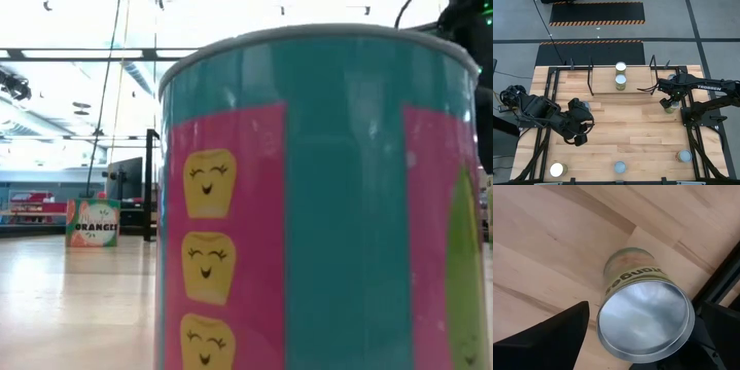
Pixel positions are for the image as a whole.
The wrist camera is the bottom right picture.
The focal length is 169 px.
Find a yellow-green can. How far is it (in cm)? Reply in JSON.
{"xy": [643, 314], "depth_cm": 12.3}
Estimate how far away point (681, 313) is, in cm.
12.6
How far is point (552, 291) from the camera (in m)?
0.203
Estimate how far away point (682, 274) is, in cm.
21.5
